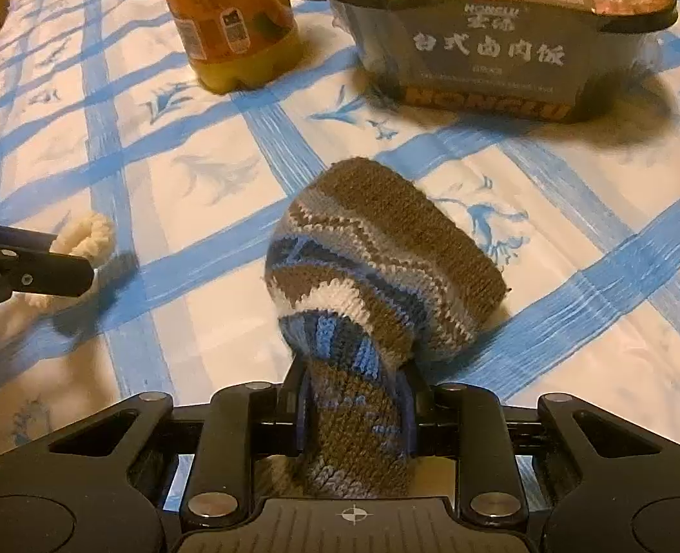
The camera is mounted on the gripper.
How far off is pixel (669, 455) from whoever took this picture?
Around 6.1 centimeters.

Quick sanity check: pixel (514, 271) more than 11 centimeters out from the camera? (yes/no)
Yes.

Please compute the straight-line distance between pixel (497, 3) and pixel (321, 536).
Around 22.1 centimeters.

